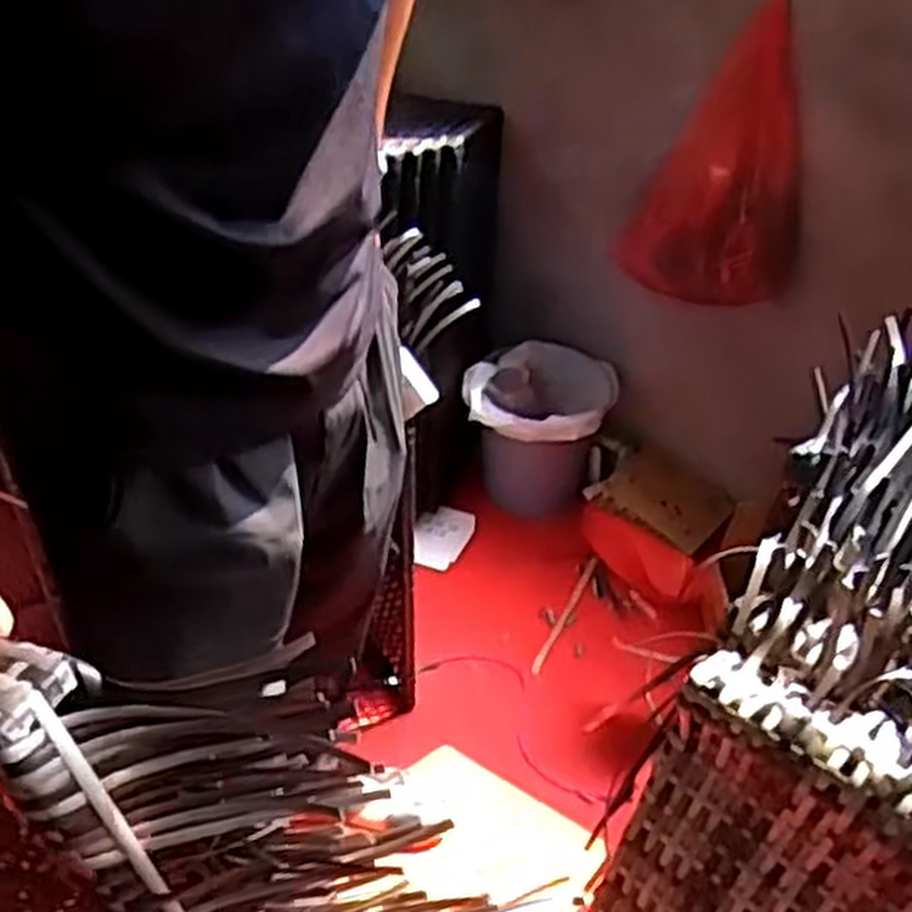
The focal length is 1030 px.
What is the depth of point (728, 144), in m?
1.447
